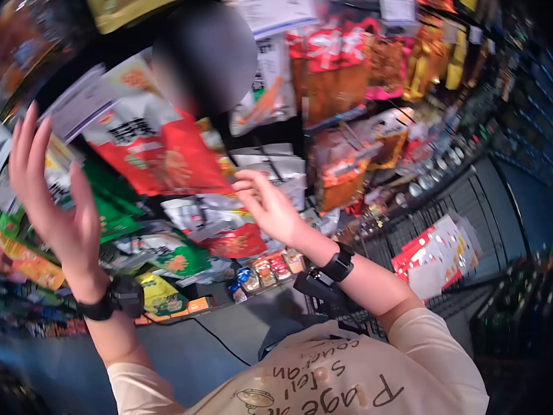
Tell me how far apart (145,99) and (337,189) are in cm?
51.6

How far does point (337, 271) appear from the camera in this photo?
0.28m

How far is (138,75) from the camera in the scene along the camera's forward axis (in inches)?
5.30

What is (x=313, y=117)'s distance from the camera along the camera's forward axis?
15.03 inches

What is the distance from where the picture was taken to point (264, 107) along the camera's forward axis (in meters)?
0.36

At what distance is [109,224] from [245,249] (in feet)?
1.23

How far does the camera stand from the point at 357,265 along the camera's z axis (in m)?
0.28

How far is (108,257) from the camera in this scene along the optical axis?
479 mm

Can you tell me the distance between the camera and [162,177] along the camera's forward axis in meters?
0.30

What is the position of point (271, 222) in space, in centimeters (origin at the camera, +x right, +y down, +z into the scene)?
(-0.7, 2.0, 28.4)

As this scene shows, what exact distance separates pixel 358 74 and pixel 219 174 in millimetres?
327

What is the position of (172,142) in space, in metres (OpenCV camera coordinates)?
(-0.124, -0.078, 0.224)

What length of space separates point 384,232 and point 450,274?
0.61 metres

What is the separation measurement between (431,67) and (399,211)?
3.153ft

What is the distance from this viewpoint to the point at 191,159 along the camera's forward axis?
0.25 meters

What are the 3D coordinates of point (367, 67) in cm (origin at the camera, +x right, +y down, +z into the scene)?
(18.9, -27.6, 33.0)

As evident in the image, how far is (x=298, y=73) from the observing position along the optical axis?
354mm
